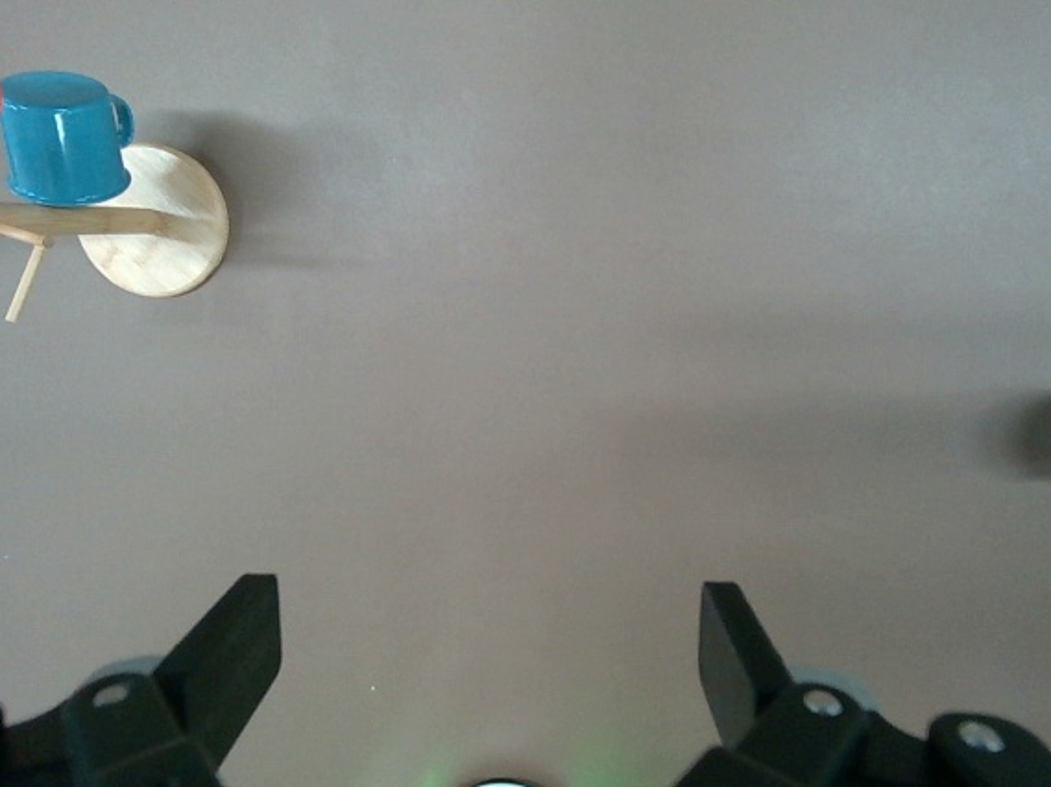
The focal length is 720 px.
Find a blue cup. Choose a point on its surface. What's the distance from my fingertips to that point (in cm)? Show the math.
Where the fingertips would meet: pixel (490, 622), depth ≈ 16.4 cm
Blue cup: pixel (63, 126), depth ≈ 46.0 cm
Forward = object depth - fingertip depth = 46.0 - 16.4 = 29.6 cm
Right of the fingertips ≈ -29.6 cm
Down from the fingertips ≈ -20.8 cm
Total distance = √(forward² + right² + down²) = √(29.6² + (-29.6)² + (-20.8)²) = 46.7 cm
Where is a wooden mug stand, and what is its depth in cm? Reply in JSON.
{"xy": [157, 237], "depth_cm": 61.3}
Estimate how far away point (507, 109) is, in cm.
60.1
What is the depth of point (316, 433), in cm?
65.5
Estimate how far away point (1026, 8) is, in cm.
57.7
